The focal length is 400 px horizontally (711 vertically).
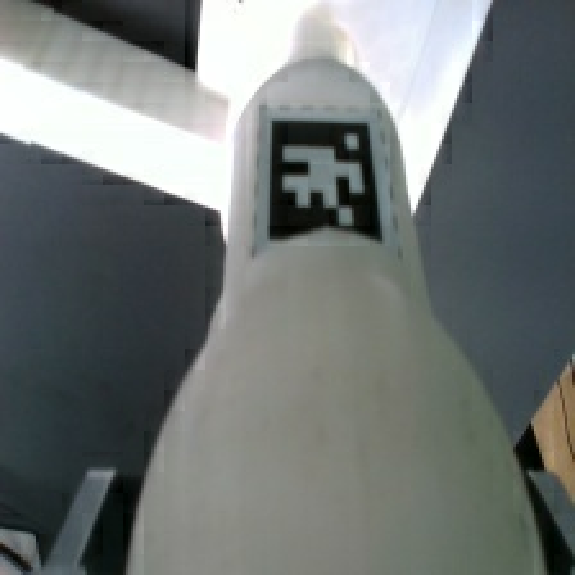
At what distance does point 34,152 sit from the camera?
0.21 metres

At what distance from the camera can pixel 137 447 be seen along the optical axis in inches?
12.19

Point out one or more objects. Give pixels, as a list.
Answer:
- bulb (309, 360)

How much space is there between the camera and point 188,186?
0.589 ft

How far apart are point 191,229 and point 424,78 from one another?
0.431 feet

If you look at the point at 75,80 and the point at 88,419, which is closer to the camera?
the point at 75,80

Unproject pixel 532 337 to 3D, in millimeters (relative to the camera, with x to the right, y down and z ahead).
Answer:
(161, 21, 272)

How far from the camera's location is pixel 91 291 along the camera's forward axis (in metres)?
0.24

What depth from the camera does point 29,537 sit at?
1.155 feet

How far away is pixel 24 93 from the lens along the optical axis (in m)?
0.16

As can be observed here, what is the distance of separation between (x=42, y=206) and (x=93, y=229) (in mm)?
26

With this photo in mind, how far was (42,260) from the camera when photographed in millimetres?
234

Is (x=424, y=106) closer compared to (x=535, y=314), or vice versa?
(x=424, y=106)

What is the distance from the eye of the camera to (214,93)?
18.4 cm

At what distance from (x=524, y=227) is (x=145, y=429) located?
0.26 meters

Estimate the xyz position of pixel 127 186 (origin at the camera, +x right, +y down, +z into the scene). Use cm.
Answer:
(-8.7, -2.9, 21.6)

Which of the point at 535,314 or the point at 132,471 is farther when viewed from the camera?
the point at 132,471

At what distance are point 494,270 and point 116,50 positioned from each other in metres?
0.22
